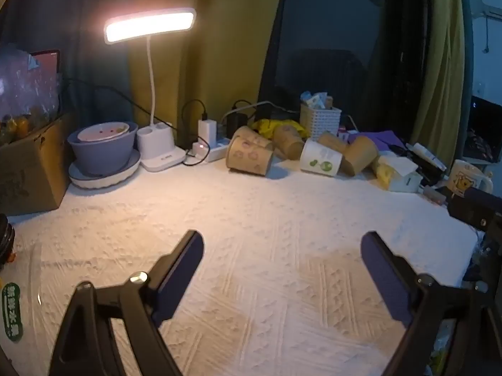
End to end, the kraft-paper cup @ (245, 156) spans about 0.089 meters.
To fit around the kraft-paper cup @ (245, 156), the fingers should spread 0.058 meters.
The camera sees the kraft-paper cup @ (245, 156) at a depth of 0.417 meters.
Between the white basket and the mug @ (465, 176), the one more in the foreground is the mug.
